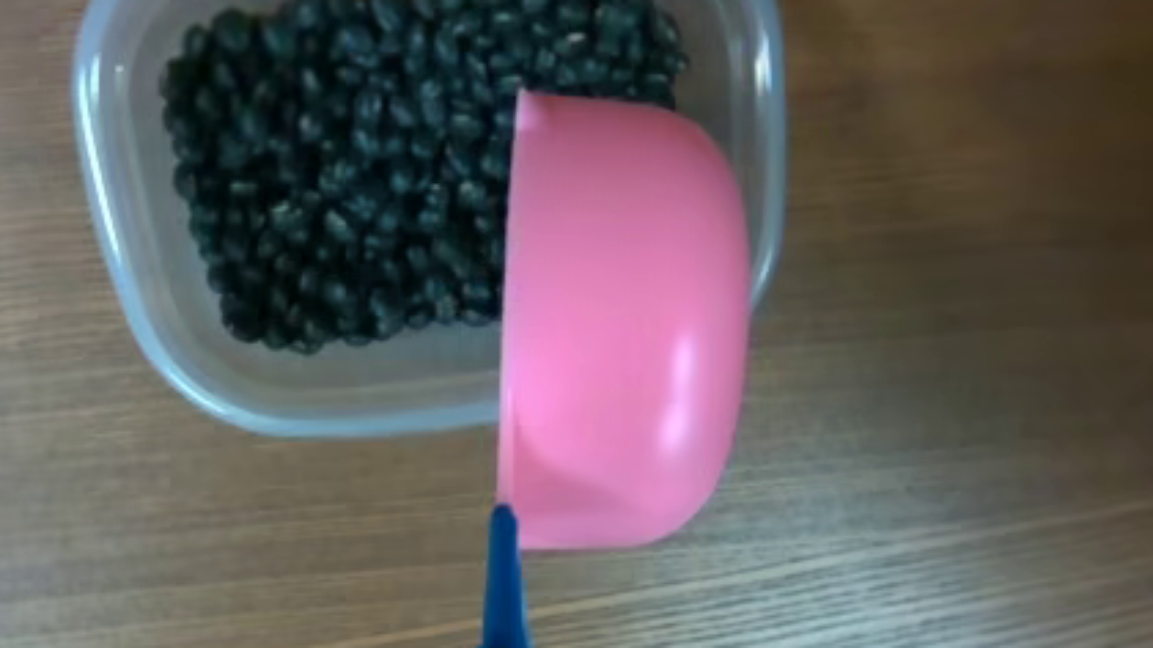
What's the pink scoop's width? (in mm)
41 mm.

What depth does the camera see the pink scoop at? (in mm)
147 mm.

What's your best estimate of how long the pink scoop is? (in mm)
77 mm.

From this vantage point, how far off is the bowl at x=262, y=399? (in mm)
215 mm.

